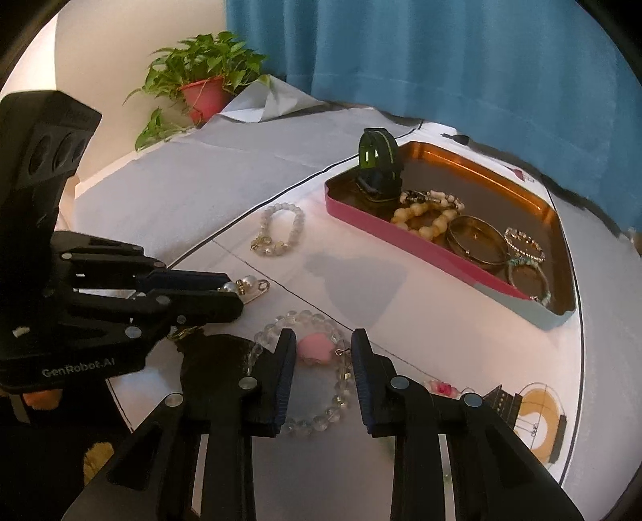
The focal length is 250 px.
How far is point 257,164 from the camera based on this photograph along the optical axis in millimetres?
310

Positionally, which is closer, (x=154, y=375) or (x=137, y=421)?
(x=137, y=421)

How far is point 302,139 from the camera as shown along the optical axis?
1.273 feet

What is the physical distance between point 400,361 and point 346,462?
2.37 inches

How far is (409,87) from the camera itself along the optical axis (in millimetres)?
413

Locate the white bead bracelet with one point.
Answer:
[281, 229]

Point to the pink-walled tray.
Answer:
(421, 237)

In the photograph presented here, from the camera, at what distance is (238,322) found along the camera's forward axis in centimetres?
14.0

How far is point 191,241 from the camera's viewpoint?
196mm

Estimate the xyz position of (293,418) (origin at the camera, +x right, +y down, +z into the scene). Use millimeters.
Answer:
(-13, 70, 102)

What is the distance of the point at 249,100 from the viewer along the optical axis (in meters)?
0.53

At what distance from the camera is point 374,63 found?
17.61 inches

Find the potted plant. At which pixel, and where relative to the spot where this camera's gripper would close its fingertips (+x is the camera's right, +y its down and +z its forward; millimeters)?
(201, 84), offset (-315, -523, 320)

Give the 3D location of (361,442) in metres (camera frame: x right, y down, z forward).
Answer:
(0.018, 0.079, 0.093)

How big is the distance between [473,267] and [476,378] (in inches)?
2.96

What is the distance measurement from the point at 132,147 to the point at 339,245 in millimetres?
791

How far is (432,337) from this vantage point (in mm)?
131

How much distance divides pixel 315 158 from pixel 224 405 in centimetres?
32.2

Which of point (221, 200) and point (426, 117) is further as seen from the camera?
point (426, 117)

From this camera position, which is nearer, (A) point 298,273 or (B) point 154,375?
(B) point 154,375
